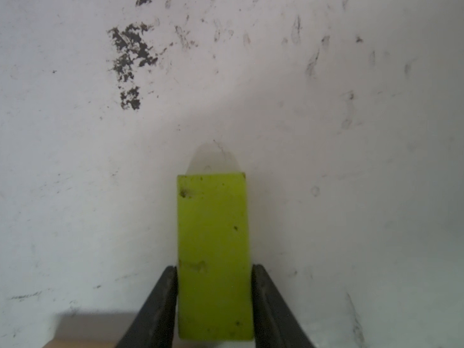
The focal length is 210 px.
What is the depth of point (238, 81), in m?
0.110
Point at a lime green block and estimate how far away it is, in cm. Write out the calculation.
Position in the image: (215, 303)
Edges: (178, 258), (249, 256)
Span in the image = √((249 - 178)² + (258 - 256)²) = 71 px
Real span ≈ 2.8 cm
Distance = focal length · real span / span in the image = 210 · 2.8 / 71 = 8.3 cm
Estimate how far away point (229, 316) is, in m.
0.083
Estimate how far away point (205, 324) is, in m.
0.083
